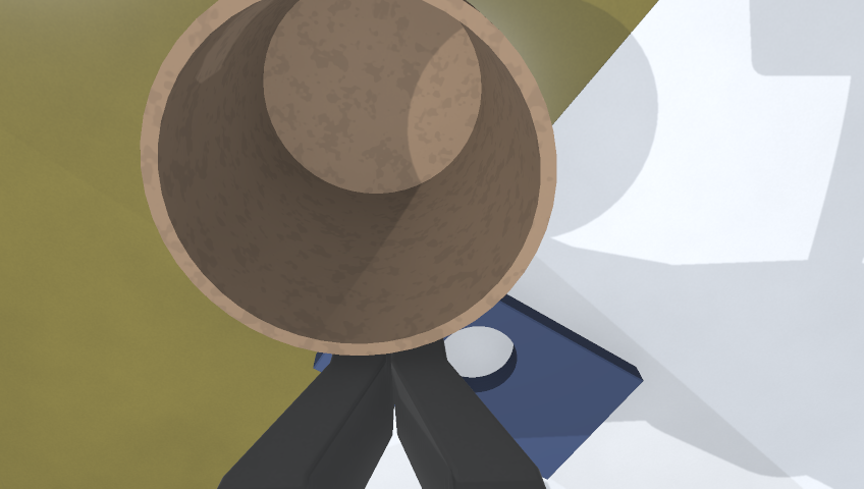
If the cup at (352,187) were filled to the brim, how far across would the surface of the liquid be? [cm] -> 6 centimeters.
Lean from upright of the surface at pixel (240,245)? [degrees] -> 1°.
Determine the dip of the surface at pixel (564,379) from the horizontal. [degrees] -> 0°.
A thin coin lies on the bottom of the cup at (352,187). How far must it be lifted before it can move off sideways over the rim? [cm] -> 7 centimeters.
